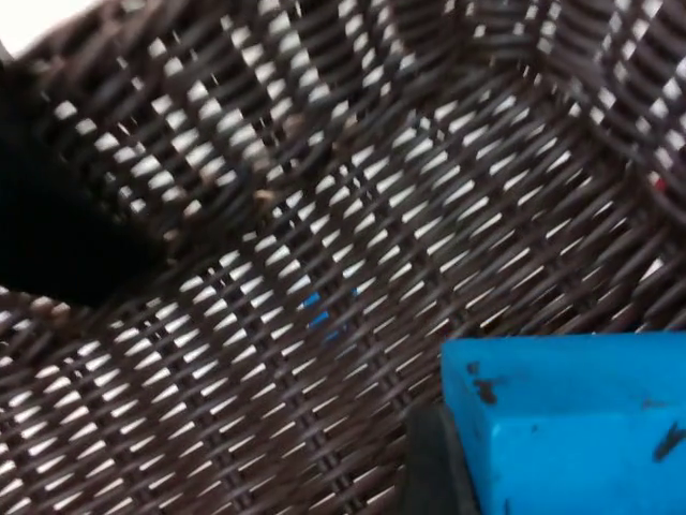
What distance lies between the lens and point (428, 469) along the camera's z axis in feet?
0.296

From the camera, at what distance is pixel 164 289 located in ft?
0.709

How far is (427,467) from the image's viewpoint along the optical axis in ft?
0.299

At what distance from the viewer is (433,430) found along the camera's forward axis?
10.3 cm
